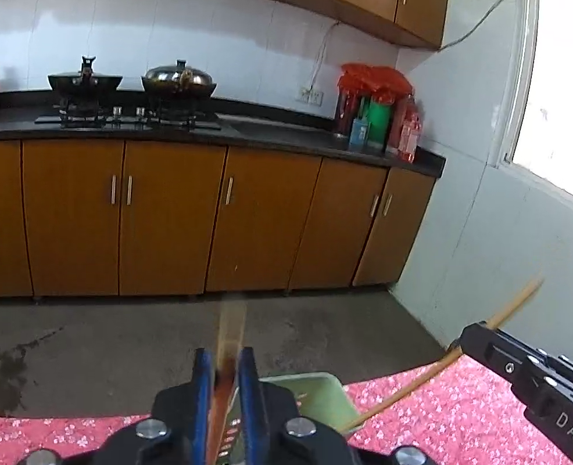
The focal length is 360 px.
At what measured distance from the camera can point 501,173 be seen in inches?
58.82

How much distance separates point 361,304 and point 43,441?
1.836m

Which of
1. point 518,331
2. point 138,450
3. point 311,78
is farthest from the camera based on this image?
point 311,78

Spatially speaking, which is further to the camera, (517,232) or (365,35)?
(365,35)

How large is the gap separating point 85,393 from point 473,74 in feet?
7.430

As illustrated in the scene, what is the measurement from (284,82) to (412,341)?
153.8 centimetres

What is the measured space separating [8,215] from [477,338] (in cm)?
140.7

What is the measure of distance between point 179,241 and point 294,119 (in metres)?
1.014

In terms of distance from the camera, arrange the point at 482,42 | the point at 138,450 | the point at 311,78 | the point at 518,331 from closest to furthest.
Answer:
1. the point at 138,450
2. the point at 518,331
3. the point at 482,42
4. the point at 311,78

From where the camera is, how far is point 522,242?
54.65 inches

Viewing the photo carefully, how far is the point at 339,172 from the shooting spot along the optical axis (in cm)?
157.0

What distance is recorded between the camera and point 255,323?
5.110ft

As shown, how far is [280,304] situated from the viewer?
1.753 meters

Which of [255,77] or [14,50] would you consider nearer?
[14,50]

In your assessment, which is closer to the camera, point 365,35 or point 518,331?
point 518,331

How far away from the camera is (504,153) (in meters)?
1.547

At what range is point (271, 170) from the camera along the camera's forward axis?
4.692ft

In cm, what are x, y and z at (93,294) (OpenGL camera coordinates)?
(-80.8, -25.0, -132.9)

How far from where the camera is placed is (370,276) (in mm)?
1969

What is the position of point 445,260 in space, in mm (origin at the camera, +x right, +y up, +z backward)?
(864, -130, -1793)

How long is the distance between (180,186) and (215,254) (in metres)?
0.351

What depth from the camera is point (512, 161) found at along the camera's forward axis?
1.540 metres

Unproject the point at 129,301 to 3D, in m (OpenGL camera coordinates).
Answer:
(-0.697, -0.300, -1.461)
